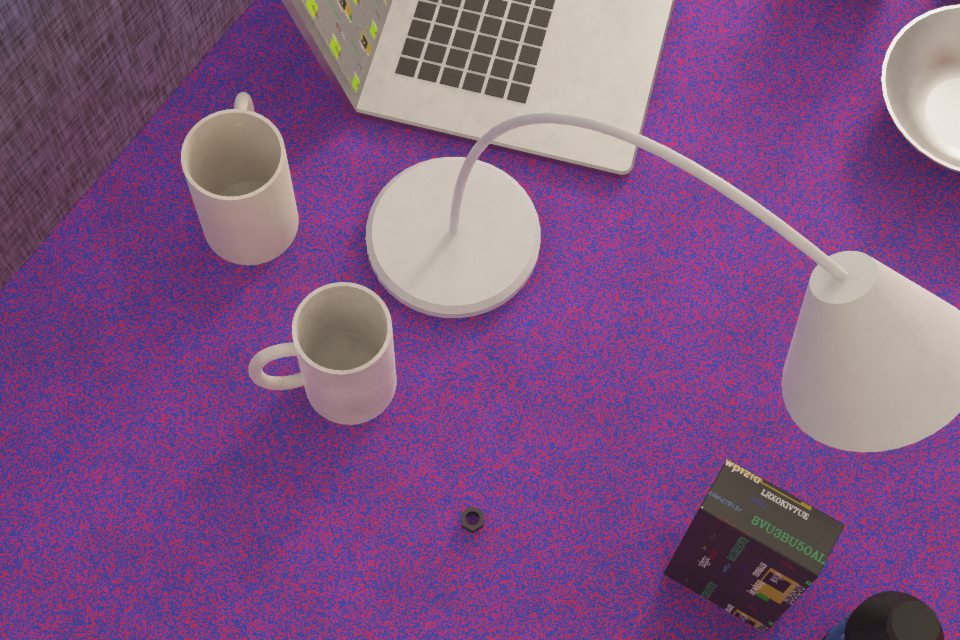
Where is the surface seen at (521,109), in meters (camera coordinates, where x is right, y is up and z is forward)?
(0.034, 0.172, 1.257)

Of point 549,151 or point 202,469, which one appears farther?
point 549,151

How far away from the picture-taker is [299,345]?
3.513ft

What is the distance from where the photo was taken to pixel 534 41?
128.2 cm

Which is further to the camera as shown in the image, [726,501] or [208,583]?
[208,583]

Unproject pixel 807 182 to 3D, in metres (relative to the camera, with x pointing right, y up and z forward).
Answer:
(0.266, 0.112, 1.250)

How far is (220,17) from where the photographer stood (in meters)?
1.538

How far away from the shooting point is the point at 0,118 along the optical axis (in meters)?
1.292

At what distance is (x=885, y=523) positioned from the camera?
114.0cm

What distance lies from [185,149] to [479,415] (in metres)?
0.295

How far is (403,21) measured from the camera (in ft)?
4.226

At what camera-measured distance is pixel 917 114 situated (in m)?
1.272

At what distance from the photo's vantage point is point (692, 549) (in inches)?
40.83

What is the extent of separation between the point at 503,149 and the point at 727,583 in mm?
403

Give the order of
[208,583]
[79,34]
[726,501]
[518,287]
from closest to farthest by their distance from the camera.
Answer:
[726,501] < [208,583] < [518,287] < [79,34]

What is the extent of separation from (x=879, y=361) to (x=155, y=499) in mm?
541

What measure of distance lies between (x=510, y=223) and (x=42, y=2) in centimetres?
42.4

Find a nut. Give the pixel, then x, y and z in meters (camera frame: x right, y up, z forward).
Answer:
(472, 512), at (-0.006, -0.142, 1.131)
